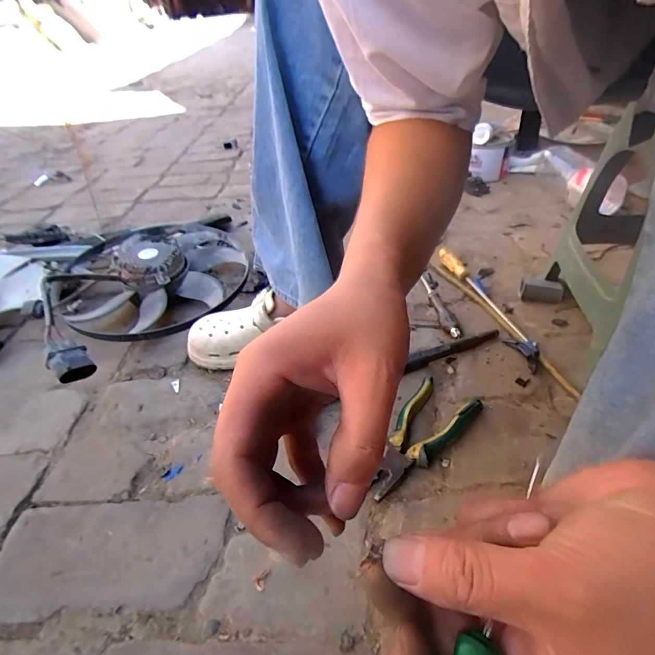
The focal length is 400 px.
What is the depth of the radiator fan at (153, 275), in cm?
79.6
